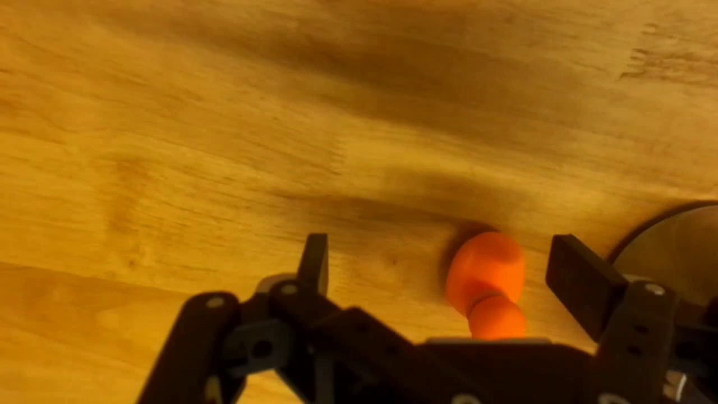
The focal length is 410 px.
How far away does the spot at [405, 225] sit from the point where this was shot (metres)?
It's about 0.21 m away.
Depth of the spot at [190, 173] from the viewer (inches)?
Depth: 8 in.
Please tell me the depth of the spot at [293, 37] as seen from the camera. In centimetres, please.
The spot at [293, 37] sits about 18 cm away.
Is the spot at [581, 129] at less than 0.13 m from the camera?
No.
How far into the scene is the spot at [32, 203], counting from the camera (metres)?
Estimated at 0.21 m.
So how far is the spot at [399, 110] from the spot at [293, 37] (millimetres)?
It comes to 56 mm.
